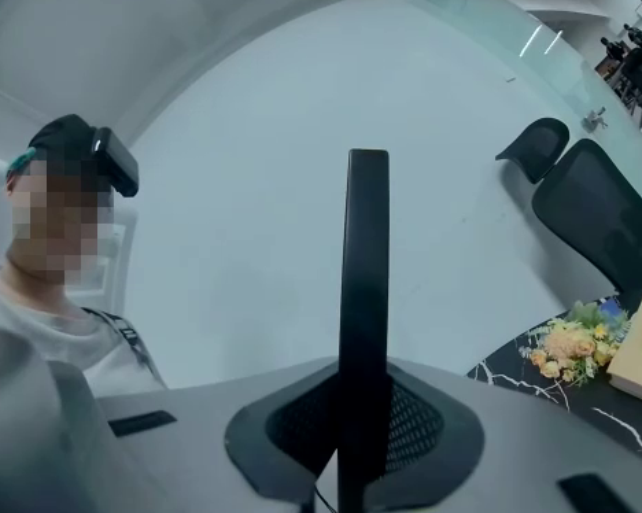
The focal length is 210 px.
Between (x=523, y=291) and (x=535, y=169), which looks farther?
(x=523, y=291)

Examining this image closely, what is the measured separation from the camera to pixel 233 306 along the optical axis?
0.71 meters

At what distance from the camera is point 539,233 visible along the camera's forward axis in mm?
491

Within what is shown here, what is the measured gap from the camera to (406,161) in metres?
0.62

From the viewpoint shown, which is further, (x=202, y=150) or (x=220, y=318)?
(x=202, y=150)

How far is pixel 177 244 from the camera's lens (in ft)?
2.59

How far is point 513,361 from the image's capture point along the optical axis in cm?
36.1

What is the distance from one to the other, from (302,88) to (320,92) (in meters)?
0.09

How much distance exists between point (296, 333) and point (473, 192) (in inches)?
29.75

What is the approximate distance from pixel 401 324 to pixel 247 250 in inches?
21.92

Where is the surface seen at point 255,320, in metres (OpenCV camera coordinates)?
(-0.221, 0.211, 0.688)

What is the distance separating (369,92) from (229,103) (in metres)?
0.62

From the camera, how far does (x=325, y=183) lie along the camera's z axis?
67.1 cm

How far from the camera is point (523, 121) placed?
1.677ft

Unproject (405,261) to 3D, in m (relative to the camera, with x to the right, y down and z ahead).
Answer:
(0.256, 0.016, 0.599)

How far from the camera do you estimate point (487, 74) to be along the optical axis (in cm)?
55.3

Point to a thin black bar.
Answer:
(366, 294)

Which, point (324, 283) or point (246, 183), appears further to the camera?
point (246, 183)
